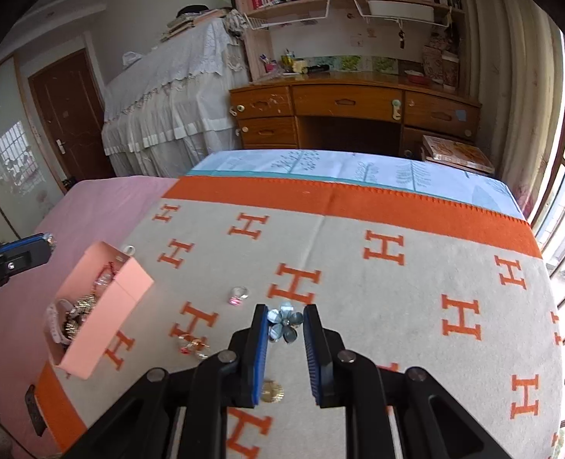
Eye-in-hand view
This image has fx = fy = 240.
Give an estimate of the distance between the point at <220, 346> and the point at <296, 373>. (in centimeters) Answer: That's roughly 7.5 cm.
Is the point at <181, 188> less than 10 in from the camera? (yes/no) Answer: No
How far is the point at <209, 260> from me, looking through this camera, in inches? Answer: Looks like 10.8 in.
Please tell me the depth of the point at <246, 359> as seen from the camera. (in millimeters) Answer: 75 mm or so.
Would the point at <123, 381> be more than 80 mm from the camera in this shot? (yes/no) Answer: Yes
